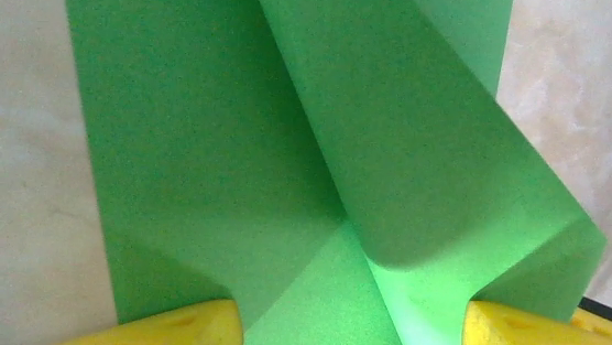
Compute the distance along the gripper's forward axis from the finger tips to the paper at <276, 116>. 9 millimetres.
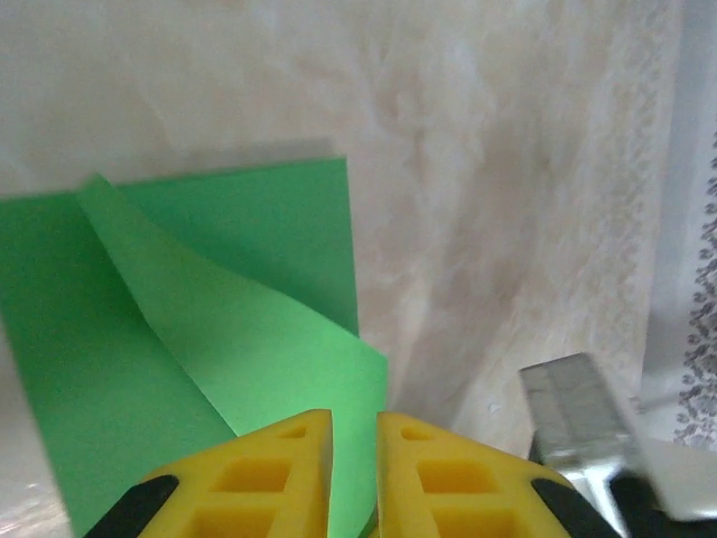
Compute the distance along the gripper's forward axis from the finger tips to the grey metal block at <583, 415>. 25 millimetres.
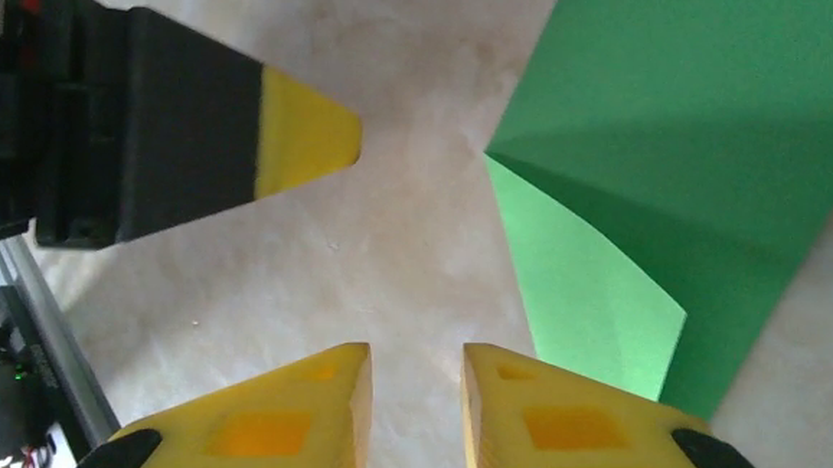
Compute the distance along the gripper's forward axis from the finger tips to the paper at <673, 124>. 86 millimetres.
